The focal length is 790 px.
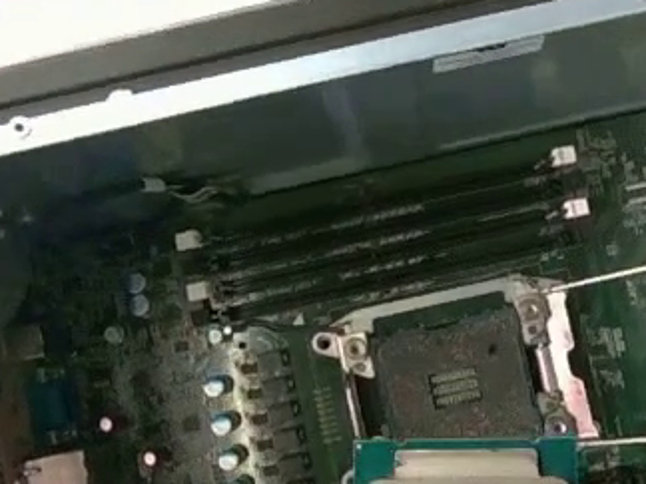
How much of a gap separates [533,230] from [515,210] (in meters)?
0.011

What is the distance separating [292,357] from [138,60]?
0.166 m

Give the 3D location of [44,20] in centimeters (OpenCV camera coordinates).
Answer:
(-12.3, -9.8, 37.0)

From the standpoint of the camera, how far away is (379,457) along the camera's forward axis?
15.9cm

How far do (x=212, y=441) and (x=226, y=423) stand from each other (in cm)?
1.3

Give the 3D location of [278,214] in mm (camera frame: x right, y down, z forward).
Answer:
(-17, -11, 322)

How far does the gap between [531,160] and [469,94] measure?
3.01 inches

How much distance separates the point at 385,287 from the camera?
312 millimetres

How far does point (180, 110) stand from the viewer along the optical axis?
0.176 meters

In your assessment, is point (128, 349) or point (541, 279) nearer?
point (541, 279)

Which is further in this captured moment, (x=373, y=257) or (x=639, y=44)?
(x=373, y=257)

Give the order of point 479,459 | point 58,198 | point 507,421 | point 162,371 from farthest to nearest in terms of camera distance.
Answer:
point 162,371, point 507,421, point 58,198, point 479,459

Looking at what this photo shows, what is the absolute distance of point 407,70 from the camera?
210mm

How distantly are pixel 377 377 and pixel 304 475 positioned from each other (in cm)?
4.8

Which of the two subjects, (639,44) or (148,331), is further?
(148,331)

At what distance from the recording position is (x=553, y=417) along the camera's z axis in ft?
0.961

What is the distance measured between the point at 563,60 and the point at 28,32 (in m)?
0.249

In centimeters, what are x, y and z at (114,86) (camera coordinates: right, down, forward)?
(-4.5, -3.4, 17.8)

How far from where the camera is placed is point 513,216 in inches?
12.09

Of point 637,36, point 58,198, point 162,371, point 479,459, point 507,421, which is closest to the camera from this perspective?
point 479,459

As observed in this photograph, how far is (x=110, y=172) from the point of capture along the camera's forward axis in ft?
0.862

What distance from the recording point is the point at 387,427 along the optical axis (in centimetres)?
30.5

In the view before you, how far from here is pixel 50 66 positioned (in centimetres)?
17.9
